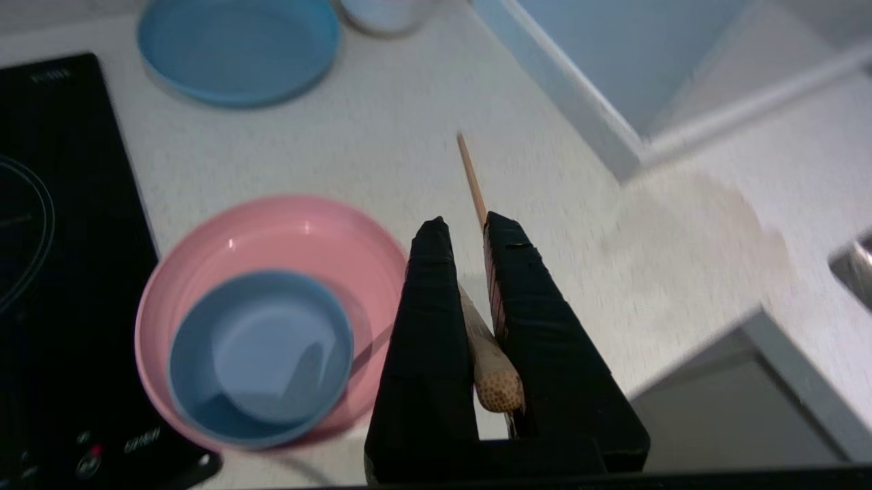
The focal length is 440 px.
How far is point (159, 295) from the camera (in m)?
0.331
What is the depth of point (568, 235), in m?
0.431
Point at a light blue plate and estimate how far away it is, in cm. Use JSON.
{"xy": [238, 47], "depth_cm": 50.8}
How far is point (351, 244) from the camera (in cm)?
39.2
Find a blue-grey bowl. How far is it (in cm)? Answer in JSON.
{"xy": [261, 348], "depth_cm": 32.4}
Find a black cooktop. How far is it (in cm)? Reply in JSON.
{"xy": [62, 271], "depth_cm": 35.3}
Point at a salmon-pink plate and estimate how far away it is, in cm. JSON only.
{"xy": [272, 225], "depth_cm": 38.7}
